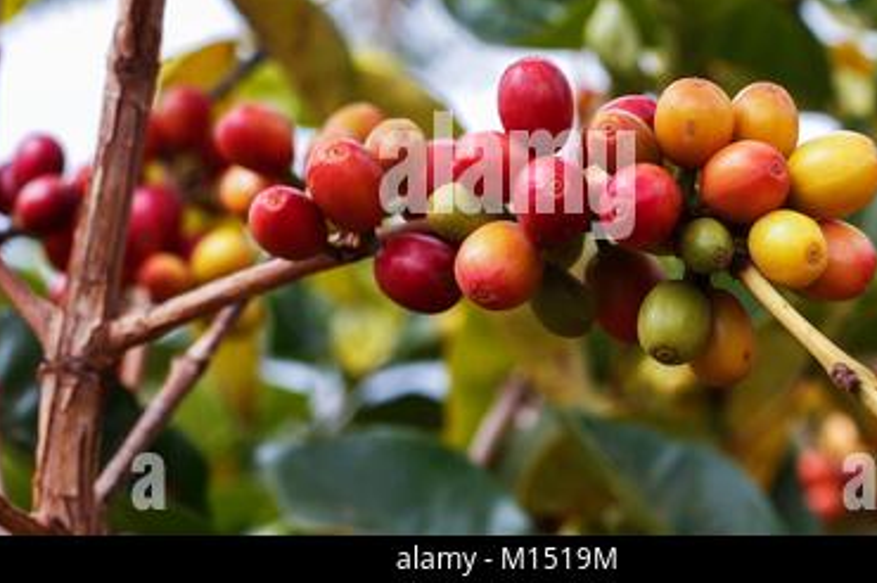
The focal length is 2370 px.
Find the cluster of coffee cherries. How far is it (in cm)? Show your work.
Position in the image: (581, 197)
Opposite edges: (254, 197), (871, 245)
Size in pixels = sqrt((871 - 254)**2 + (245 - 197)**2) = 619 px
True size ~ 9.5 cm
Distance = focal length * true size / size in pixels = 2370 * 9.5 / 619 = 36.4 cm
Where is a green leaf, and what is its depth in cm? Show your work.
Position in the image: (387, 487)
Opposite edges: (266, 470), (525, 515)
Size in pixels = sqrt((525 - 266)**2 + (515 - 470)**2) = 263 px
True size ~ 5.8 cm
Distance = focal length * true size / size in pixels = 2370 * 5.8 / 263 = 52.3 cm
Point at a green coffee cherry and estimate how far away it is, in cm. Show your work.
Position in the image: (674, 323)
Opposite edges: (667, 363), (681, 280)
Size in pixels = sqrt((681 - 667)**2 + (363 - 280)**2) = 84 px
True size ~ 1.3 cm
Distance = focal length * true size / size in pixels = 2370 * 1.3 / 84 = 36.7 cm
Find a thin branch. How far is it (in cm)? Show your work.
Position in the image: (167, 399)
Opposite edges: (98, 498), (240, 302)
Size in pixels = sqrt((240 - 98)**2 + (498 - 302)**2) = 242 px
True size ~ 4.4 cm
Distance = focal length * true size / size in pixels = 2370 * 4.4 / 242 = 43.1 cm
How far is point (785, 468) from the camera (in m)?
0.647
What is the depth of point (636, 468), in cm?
52.6
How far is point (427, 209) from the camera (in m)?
0.378
